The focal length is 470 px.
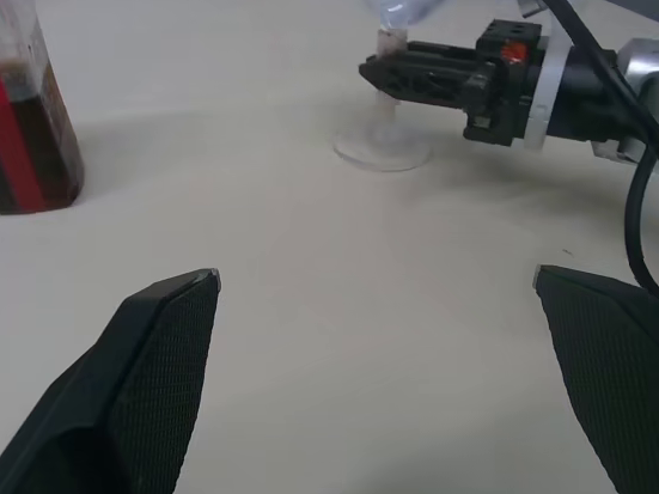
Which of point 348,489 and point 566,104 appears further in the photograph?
point 566,104

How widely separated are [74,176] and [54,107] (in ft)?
0.115

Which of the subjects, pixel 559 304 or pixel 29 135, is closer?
pixel 559 304

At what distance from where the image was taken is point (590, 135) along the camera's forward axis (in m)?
0.238

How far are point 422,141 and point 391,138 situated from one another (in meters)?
0.022

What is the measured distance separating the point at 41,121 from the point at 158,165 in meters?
0.073

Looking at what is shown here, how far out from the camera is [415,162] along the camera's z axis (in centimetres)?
30.2

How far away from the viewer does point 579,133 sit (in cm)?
23.9

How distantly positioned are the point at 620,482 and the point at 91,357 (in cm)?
8.3

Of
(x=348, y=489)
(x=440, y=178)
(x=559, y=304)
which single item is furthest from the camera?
(x=440, y=178)

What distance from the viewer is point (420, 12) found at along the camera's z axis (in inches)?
9.60

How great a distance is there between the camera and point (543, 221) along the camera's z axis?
270 mm

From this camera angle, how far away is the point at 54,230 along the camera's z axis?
23.3 centimetres

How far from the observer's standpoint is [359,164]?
0.975 feet

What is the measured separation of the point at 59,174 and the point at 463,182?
224 millimetres

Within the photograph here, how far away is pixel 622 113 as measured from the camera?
8.82 inches

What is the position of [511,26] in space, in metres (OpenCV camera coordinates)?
(0.098, -0.119, 0.249)

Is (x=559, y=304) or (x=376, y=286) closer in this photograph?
(x=559, y=304)

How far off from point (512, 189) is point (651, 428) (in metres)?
0.243

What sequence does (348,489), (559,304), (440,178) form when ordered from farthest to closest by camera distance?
(440,178) > (348,489) > (559,304)

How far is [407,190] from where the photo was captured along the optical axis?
0.923ft

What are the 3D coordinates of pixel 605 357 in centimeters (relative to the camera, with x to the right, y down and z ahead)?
(4.6, 1.8, 7.7)

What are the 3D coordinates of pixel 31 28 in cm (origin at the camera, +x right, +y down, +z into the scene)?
(-13.2, -9.8, 21.0)
